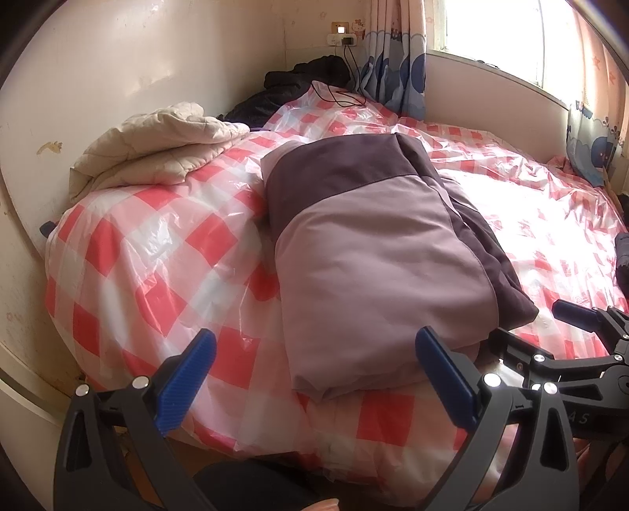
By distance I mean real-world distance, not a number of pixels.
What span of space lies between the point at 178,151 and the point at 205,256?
7.16 inches

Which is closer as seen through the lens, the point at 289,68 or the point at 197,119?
the point at 197,119

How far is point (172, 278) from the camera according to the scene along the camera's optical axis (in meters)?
0.244

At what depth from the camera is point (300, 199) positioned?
0.287m

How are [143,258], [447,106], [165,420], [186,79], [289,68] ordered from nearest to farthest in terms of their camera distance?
[165,420] < [143,258] < [186,79] < [447,106] < [289,68]

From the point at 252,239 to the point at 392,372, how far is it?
255mm

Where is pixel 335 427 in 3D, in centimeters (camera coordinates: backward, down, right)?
(-19.7, 15.9, 1.9)

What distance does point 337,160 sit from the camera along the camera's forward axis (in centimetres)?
29.7

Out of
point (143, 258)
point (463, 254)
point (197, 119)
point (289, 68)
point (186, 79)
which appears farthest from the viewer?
point (289, 68)

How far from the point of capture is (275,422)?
0.649 feet

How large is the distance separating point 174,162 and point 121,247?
0.155m

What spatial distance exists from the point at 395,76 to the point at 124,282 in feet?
3.908

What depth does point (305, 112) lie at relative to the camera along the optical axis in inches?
29.74

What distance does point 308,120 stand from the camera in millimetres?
747

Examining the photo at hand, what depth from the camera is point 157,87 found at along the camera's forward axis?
0.459 m

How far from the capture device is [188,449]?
0.179 m

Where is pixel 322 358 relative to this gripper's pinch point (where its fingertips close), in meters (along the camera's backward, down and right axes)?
(-0.052, 0.040, 0.006)

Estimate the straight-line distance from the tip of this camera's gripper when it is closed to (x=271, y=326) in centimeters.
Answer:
14.8

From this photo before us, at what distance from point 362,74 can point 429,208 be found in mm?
1006

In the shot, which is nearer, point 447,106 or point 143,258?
point 143,258

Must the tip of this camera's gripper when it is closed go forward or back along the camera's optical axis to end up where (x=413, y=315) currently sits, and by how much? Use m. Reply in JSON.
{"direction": "forward", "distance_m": 0.044}

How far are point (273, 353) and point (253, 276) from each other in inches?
4.49

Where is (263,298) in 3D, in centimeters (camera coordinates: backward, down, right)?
(-29.6, 4.4, -6.5)

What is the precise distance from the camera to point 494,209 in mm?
499

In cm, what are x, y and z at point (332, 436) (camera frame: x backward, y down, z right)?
(-19.1, 16.7, 1.7)

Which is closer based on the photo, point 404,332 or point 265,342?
point 404,332

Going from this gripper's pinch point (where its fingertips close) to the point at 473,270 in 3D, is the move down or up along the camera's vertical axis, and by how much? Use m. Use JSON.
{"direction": "up", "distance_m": 0.029}
